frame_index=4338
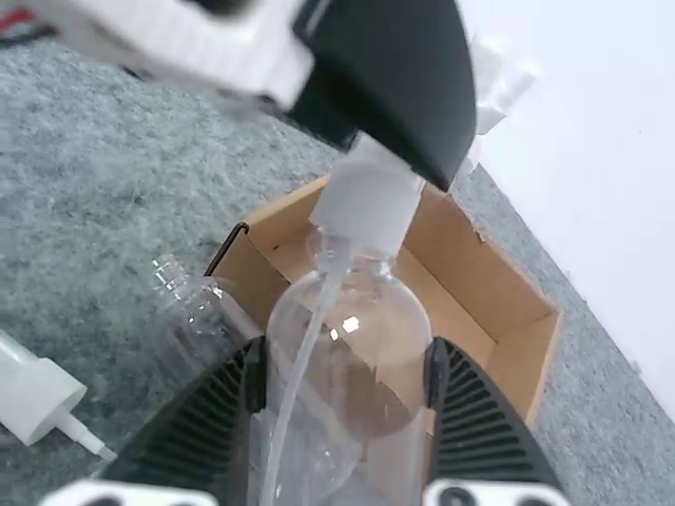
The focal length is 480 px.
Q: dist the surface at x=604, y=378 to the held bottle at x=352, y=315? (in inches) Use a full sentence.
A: The distance of the surface at x=604, y=378 from the held bottle at x=352, y=315 is about 16.1 in.
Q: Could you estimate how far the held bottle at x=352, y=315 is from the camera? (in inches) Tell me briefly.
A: The held bottle at x=352, y=315 sits 4.6 in from the camera.
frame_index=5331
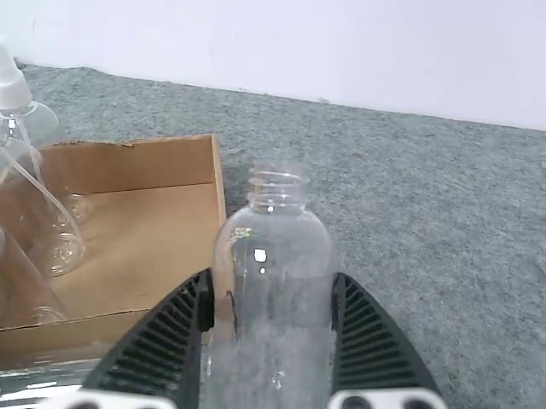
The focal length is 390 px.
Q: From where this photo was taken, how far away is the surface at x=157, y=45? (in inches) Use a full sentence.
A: Along the camera's viewing axis, the surface at x=157, y=45 is 13.8 in out.
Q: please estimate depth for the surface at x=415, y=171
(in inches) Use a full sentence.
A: The surface at x=415, y=171 has a depth from the camera of 11.3 in.
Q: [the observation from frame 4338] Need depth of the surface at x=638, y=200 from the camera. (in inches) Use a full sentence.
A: The estimated depth of the surface at x=638, y=200 from the camera is 16.6 in.
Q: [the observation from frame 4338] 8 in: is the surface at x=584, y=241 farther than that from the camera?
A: yes
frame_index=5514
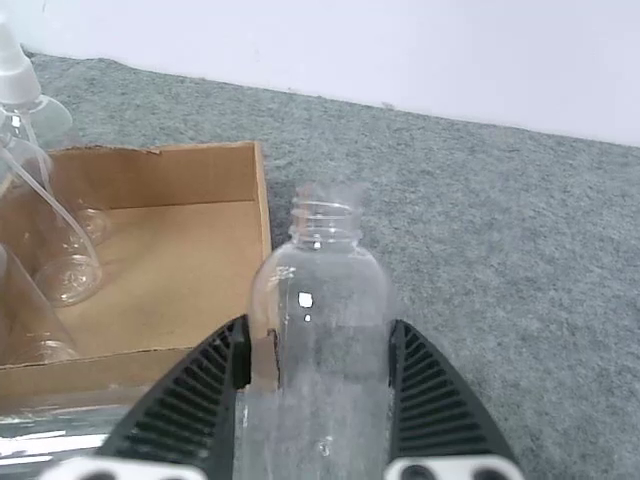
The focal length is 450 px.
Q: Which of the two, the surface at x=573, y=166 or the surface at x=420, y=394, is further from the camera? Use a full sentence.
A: When the surface at x=573, y=166 and the surface at x=420, y=394 are compared by camera distance, the farther is the surface at x=573, y=166.
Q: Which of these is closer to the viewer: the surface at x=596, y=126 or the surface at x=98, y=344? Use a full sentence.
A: Of the surface at x=596, y=126 and the surface at x=98, y=344, the camera is closer to the surface at x=98, y=344.
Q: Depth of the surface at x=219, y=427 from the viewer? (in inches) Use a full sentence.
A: The surface at x=219, y=427 appears at a camera distance of 3.6 in.
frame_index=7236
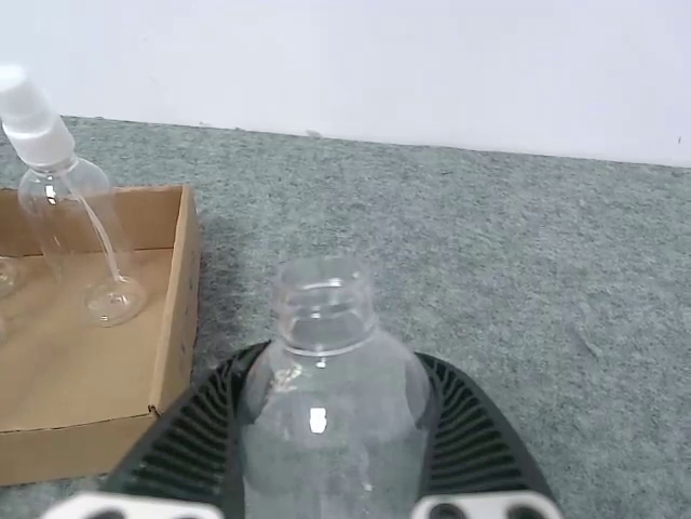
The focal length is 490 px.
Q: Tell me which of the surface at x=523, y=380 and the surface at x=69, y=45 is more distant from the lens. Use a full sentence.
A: Between the surface at x=69, y=45 and the surface at x=523, y=380, the one that lies farther from the camera is the surface at x=69, y=45.
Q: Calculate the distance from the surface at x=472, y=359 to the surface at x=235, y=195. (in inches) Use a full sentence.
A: The real-world distance between the surface at x=472, y=359 and the surface at x=235, y=195 is approximately 7.8 in.
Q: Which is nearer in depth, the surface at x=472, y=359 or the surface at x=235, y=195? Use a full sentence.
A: Between the surface at x=472, y=359 and the surface at x=235, y=195, the one that comes first in depth is the surface at x=472, y=359.
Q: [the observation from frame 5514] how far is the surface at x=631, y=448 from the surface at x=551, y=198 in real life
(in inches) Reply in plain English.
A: Straight-line distance, the surface at x=551, y=198 to the surface at x=631, y=448: 5.7 in.
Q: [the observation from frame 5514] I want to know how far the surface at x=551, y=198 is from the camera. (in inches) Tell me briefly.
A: The surface at x=551, y=198 sits 11.0 in from the camera.
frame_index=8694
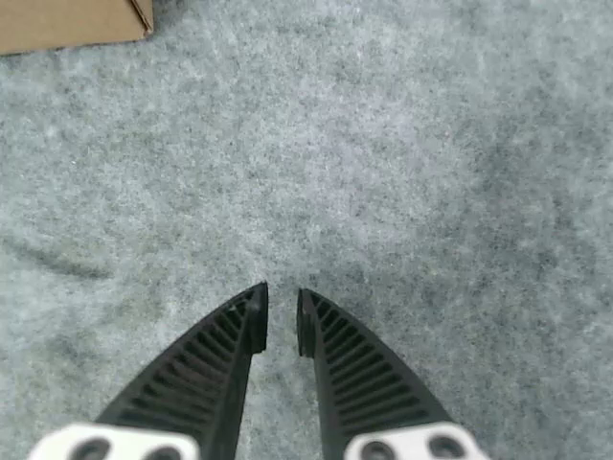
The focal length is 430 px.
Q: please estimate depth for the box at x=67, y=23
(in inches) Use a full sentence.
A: The box at x=67, y=23 has a depth from the camera of 5.8 in.
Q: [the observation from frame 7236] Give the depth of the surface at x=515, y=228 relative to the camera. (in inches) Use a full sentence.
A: From where the picture was taken, the surface at x=515, y=228 is about 13.2 in away.
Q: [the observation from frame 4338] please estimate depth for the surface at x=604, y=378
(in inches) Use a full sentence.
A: From where the picture was taken, the surface at x=604, y=378 is about 17.0 in away.
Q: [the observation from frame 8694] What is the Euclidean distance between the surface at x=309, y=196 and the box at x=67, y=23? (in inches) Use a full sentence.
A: The box at x=67, y=23 lies at a distance from the surface at x=309, y=196 of about 4.0 in.
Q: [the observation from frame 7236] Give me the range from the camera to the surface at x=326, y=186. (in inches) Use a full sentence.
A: The estimated depth of the surface at x=326, y=186 from the camera is 14.2 in.
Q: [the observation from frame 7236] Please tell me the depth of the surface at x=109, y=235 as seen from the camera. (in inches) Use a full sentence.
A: The estimated depth of the surface at x=109, y=235 from the camera is 9.7 in.
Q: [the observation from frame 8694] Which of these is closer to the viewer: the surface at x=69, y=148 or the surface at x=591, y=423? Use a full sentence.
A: Of the two, the surface at x=69, y=148 and the surface at x=591, y=423, the one nearest the camera is the surface at x=591, y=423.
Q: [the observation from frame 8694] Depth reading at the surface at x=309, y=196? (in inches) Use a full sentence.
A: From the look of it, the surface at x=309, y=196 is 5.9 in from the camera.
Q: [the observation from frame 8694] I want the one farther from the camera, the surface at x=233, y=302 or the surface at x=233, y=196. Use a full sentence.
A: Between the surface at x=233, y=302 and the surface at x=233, y=196, the greater distance from the camera belongs to the surface at x=233, y=196.
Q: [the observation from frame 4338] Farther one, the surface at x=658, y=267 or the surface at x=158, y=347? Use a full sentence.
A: Depth comparison of the surface at x=658, y=267 and the surface at x=158, y=347: the farther is the surface at x=658, y=267.
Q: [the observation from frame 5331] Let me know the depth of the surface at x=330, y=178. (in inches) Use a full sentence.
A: The surface at x=330, y=178 lies at roughly 11.1 in from the camera.
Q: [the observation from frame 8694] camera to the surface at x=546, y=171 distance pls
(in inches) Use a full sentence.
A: The estimated depth of the surface at x=546, y=171 from the camera is 5.9 in.
